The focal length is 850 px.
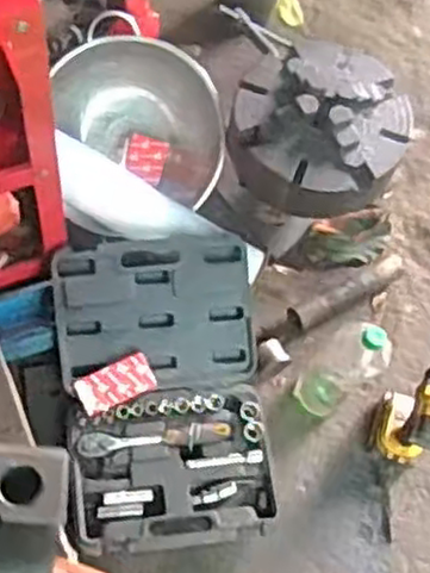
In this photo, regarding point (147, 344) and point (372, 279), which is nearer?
point (147, 344)

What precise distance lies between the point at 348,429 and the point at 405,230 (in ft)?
1.427

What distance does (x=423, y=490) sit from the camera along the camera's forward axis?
1.499 m

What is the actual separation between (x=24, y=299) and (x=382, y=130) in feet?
2.269

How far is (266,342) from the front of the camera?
152.0 centimetres

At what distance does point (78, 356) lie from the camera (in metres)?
1.418

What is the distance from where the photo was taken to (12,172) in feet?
3.946

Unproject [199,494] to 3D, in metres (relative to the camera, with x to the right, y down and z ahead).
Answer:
(-0.027, 0.344, 1.395)

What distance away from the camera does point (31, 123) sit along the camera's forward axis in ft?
3.640

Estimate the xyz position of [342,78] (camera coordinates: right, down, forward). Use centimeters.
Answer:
(22.2, -36.7, 153.6)

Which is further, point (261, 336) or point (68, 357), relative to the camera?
point (261, 336)

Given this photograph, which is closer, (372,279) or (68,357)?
(68,357)

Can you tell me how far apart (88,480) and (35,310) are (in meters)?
0.319

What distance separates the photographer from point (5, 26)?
0.927m

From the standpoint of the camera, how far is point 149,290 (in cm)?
145.2

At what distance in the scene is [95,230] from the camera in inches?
56.03

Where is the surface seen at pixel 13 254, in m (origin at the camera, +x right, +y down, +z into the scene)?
(-0.367, -0.058, 1.518)

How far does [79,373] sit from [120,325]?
10.7 cm

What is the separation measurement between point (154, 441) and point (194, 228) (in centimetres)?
38.3

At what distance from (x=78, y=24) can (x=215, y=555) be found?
3.546 feet

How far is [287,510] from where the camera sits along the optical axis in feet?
4.690
